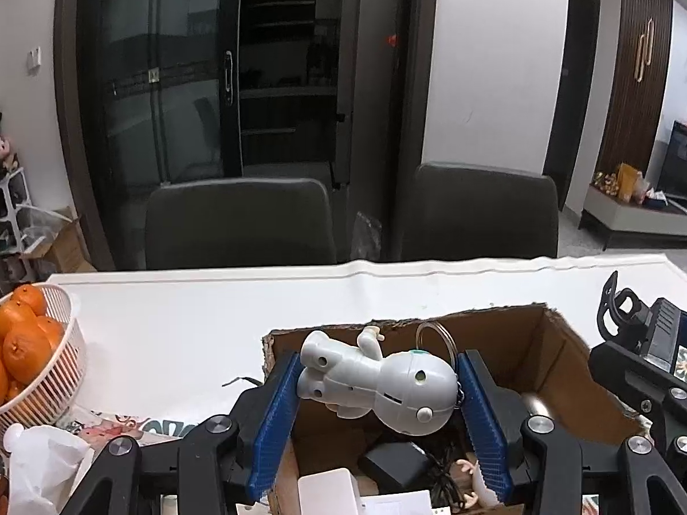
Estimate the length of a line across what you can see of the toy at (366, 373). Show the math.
Real span ≈ 4.9 cm
Endpoints: (300, 356), (456, 397)
Span in pixels = sqrt((456 - 300)^2 + (397 - 356)^2) = 161 px
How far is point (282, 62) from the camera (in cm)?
272.6
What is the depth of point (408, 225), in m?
0.767
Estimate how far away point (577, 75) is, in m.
2.323
